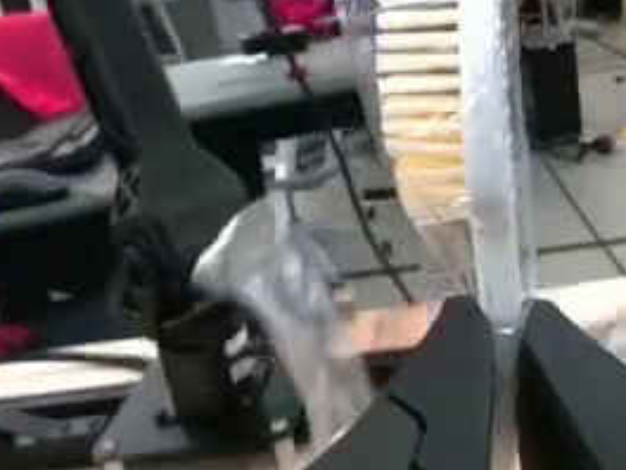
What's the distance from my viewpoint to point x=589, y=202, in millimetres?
3090 millimetres
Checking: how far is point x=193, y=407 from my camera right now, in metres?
0.505 metres
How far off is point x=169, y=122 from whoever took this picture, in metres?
0.472 metres
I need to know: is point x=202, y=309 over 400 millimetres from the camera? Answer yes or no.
yes
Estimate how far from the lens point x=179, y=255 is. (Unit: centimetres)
45.0 centimetres
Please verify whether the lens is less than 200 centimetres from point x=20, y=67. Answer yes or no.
yes
